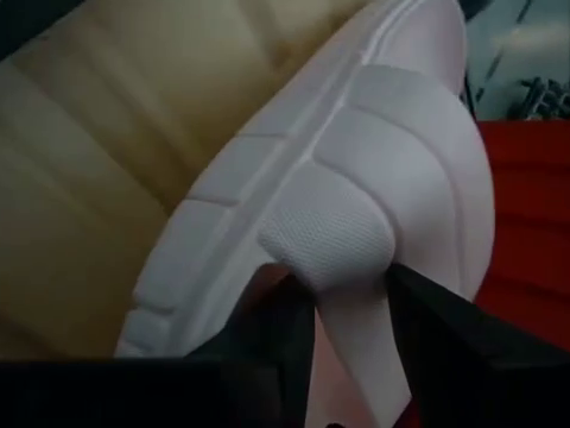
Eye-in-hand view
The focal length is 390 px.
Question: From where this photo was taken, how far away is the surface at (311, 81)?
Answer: 0.109 metres

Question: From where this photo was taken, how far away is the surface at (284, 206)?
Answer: 0.089 metres

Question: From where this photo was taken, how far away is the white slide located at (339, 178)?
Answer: 0.093 metres

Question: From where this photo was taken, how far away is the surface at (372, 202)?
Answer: 0.092 metres

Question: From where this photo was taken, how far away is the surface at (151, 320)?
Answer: 0.082 metres

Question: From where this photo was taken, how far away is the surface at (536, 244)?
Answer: 0.161 metres

